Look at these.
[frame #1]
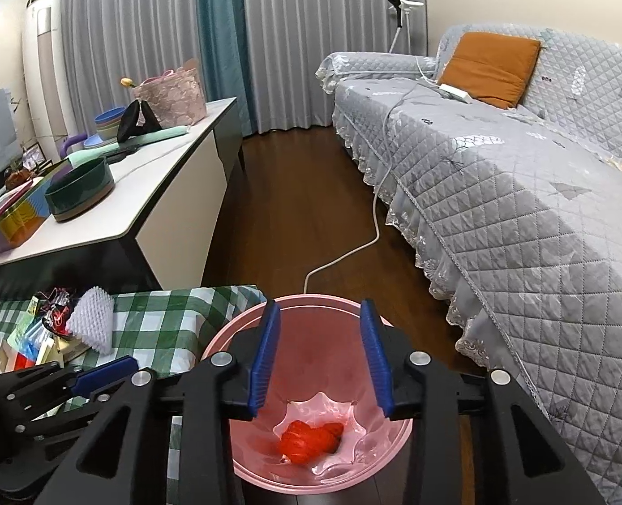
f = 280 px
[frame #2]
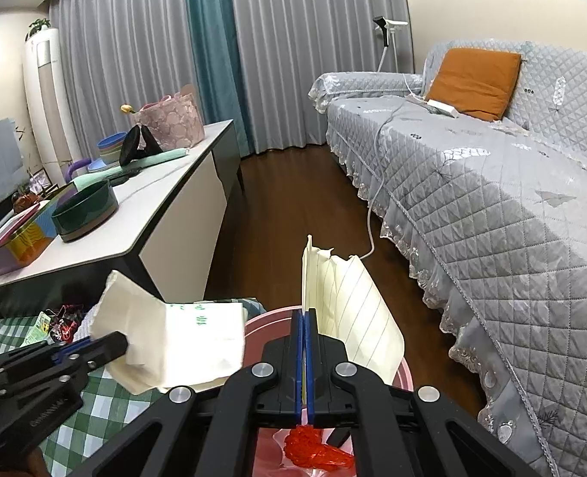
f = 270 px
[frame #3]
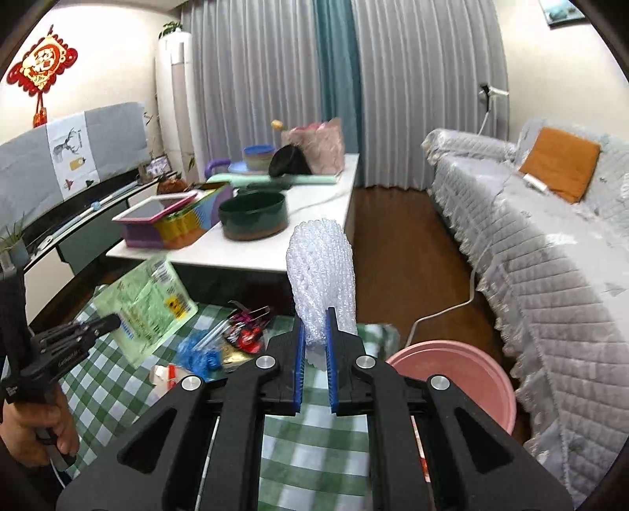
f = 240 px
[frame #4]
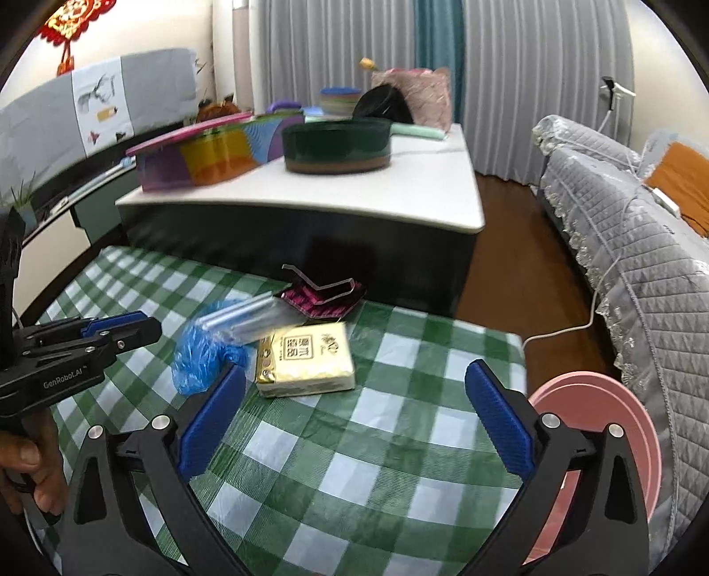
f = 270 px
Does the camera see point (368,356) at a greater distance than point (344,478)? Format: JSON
{"result": true}
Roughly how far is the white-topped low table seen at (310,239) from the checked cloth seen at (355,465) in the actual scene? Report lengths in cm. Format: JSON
{"result_cm": 19.8}
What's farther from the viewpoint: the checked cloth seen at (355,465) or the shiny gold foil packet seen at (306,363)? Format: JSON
{"result": "shiny gold foil packet"}
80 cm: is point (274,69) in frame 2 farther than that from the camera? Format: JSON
{"result": true}
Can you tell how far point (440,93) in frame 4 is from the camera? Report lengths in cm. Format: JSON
{"result_cm": 56.3}
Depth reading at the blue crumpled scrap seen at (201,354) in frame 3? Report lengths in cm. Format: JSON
{"result_cm": 31.3}
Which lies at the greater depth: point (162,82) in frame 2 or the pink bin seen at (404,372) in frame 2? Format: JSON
{"result": "point (162,82) in frame 2"}
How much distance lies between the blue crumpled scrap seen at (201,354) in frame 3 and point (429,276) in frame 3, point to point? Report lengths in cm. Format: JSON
{"result_cm": 95.3}
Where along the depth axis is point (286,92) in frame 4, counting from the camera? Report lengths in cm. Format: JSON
{"result_cm": 176.2}
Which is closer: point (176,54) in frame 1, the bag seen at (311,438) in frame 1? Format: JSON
{"result": "bag seen at (311,438) in frame 1"}
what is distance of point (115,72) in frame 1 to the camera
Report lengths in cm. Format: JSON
{"result_cm": 139.3}
